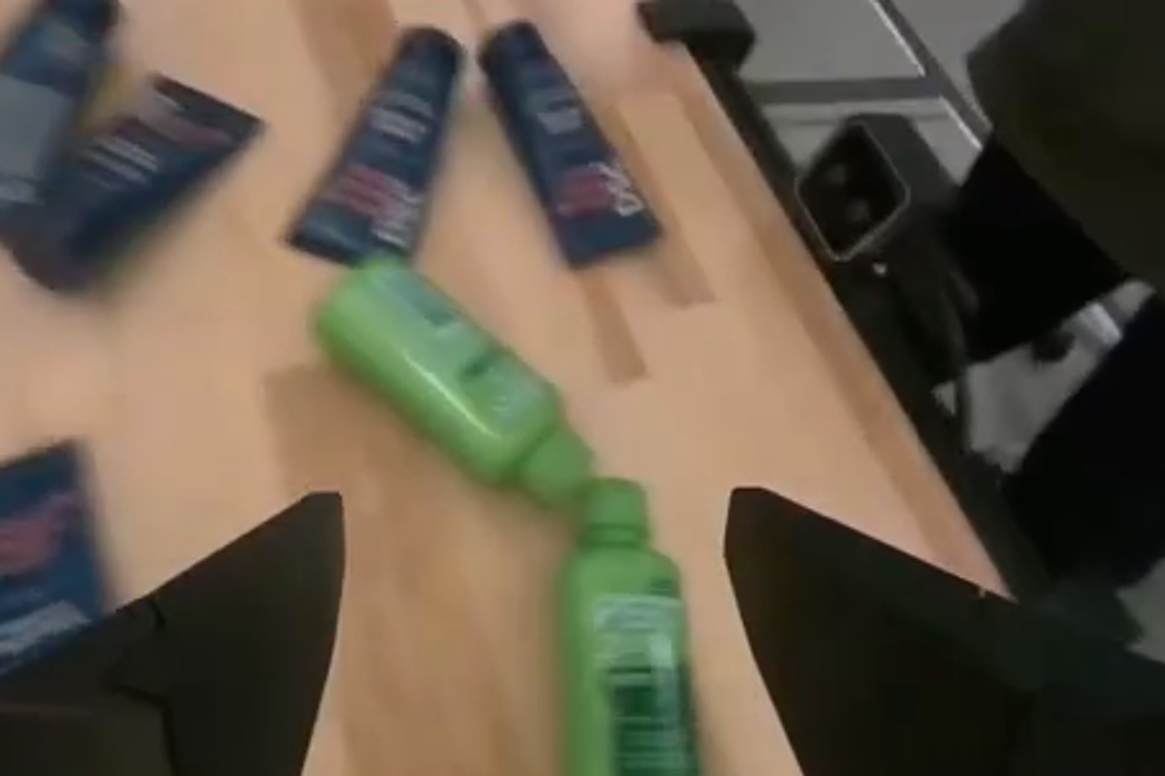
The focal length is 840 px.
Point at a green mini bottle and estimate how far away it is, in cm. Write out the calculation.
Pixel: (399, 335)
Endpoints: (337, 284), (582, 487)
Apparent span = sqrt((582 - 337)^2 + (487 - 284)^2) = 318 px
Real span ≈ 10.0 cm
Distance = focal length * real span / apparent span = 840 * 10.0 / 318 = 26.4 cm
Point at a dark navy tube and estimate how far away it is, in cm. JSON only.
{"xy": [600, 217], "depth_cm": 32.4}
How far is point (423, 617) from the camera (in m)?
0.240
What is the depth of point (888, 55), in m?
1.885
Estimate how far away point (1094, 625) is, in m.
0.282
